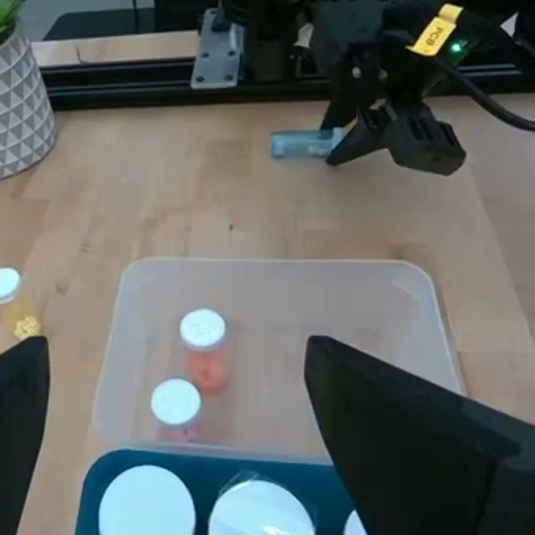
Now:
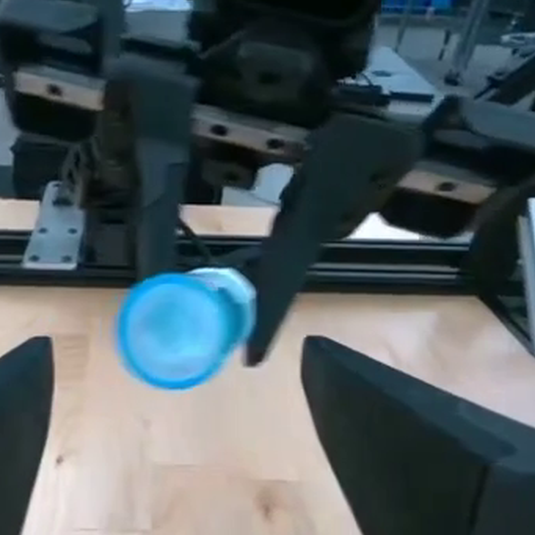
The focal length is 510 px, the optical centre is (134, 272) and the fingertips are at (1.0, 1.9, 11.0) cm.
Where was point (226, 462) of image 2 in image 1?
[365, 229]
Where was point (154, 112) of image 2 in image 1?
out of view
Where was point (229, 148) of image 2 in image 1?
out of view
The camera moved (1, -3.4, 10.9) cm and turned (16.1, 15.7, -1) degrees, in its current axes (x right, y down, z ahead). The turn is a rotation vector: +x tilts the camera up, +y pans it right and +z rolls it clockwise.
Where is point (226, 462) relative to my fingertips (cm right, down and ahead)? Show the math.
In image 1: (365, 229)
Lens distortion: small
With the camera's turn undone = (365, 229) rotated by (-16.1, -15.7, 1) degrees = (213, 375)
Parallax in y = 375 − 462 = -87 px
Pixels from centre = 375 − 272 = 103 px
Depth = (focal length × move down − pixels from centre × move ahead) / parallax = (510 × (-3.4) − 103 × 10.9) / (-87) = (-1734 − 1122.7) / (-87) = -2856.7 / (-87) = 32.8 cm
Right of the camera = (x − centre x) × depth / focal length = (226 − 134) × 32.8 / 510 = 5.9 cm
Down from the camera = (y − centre y) × depth / focal length = (462 − 272) × 32.8 / 510 = 12.2 cm
From the fingertips = (right, down, depth) − fingertips = (5.9, 12.2, 32.8) − (1.0, 1.9, 11.0) = (4.9, 10.3, 21.8) cm
Between the fingers? no
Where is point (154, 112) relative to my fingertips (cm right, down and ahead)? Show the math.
In image 1: out of view, so can't triangulate
Depth ≈ 15.3 cm
Right of the camera = (x − centre x) × depth / focal length = (154 − 134) × 15.3 / 510 = 0.6 cm
Down from the camera = (y − centre y) × depth / focal length = (112 − 272) × 15.3 / 510 = -4.8 cm
From the fingertips = (right, down, depth) − fingertips = (0.6, -4.8, 15.3) − (1.0, 1.9, 11.0) = (-0.4, -6.7, 4.3) cm
Between the fingers? no
